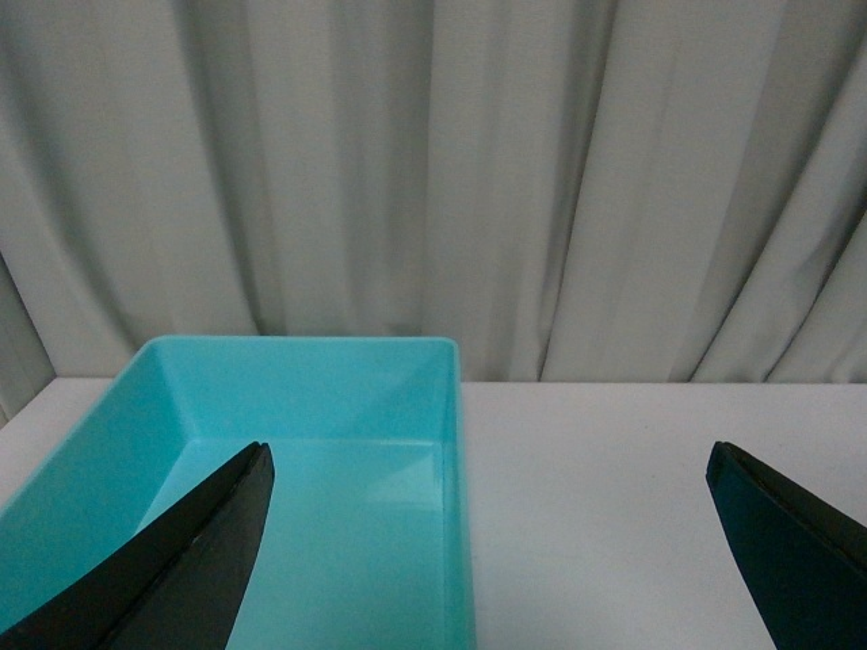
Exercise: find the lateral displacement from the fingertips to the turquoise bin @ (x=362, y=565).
Should be 5.7 cm to the left.
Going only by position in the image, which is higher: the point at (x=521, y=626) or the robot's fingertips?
In the image, the robot's fingertips appear higher than the point at (x=521, y=626).
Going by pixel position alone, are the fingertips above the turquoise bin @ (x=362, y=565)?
Yes.
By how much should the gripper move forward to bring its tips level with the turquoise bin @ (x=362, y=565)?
About 16.2 cm, forward only.
